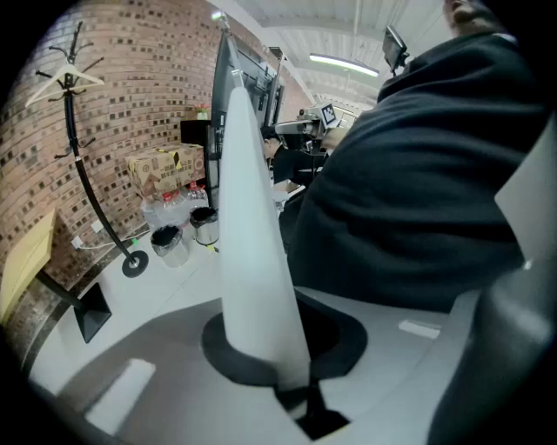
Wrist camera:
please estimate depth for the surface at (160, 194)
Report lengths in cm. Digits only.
80.5
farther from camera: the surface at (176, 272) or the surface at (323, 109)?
surface at (176, 272)
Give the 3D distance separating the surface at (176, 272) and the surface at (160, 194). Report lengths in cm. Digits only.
65.0
